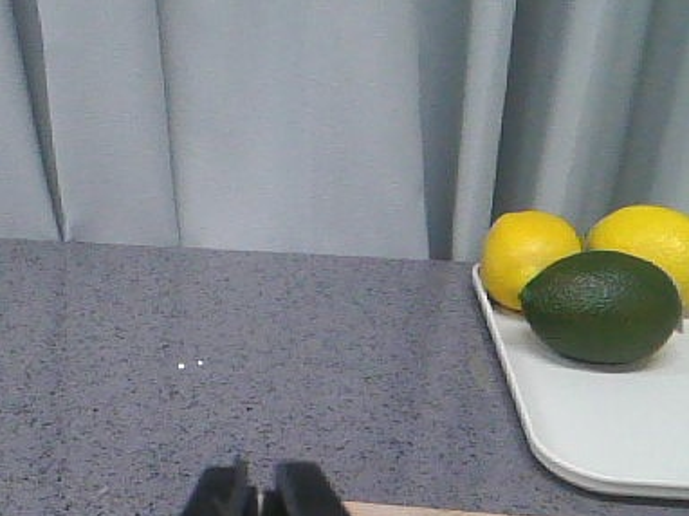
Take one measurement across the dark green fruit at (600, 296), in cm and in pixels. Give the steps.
True size ≈ 6.4 cm
Edge pixels: (600, 251), (600, 363)
Apparent size = 363 - 251 = 112 px
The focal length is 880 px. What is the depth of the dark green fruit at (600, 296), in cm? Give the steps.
Depth = focal length × true size / apparent size = 880 × 6.4 / 112 = 50.3 cm
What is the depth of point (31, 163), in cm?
64.6
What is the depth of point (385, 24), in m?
0.598
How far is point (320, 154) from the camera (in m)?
0.643
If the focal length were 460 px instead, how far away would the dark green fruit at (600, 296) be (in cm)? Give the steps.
Depth = focal length × true size / apparent size = 460 × 6.4 / 112 = 26.3 cm
